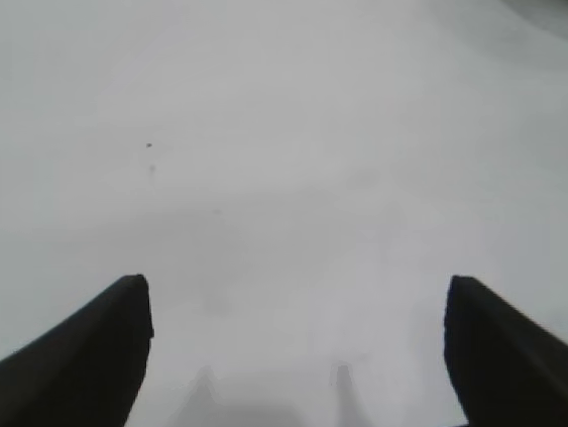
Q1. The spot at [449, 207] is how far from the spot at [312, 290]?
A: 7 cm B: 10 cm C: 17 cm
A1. B

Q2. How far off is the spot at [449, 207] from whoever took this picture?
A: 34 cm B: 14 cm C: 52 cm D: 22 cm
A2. A

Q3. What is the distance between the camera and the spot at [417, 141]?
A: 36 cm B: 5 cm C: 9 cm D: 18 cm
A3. A

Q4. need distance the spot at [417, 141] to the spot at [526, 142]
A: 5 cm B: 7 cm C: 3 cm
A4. B

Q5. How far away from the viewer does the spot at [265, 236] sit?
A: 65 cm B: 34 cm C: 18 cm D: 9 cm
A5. B

